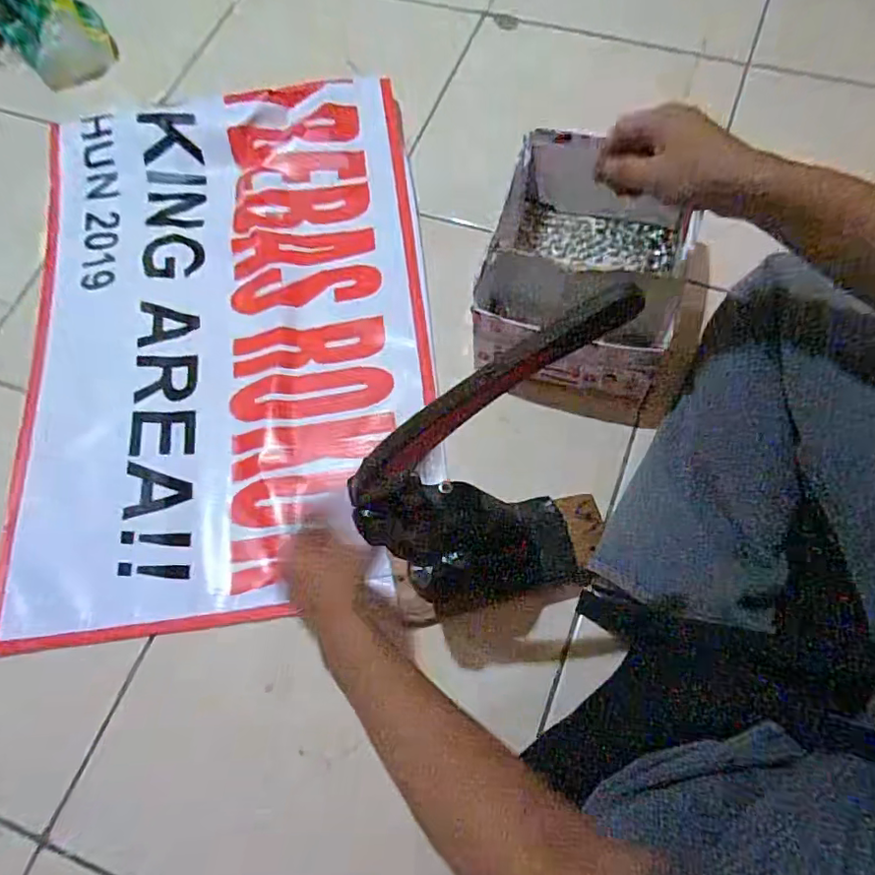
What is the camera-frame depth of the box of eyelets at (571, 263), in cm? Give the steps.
Edge pixels: (600, 137), (541, 382)
Physical span across the view ≈ 28.5 cm
Apparent span = √((600 − 541)² + (382 − 137)²) = 252 px
Focal length ≈ 550 px
Distance = focal length × physical span / apparent span = 550 × 28.5 / 252 = 62.2 cm
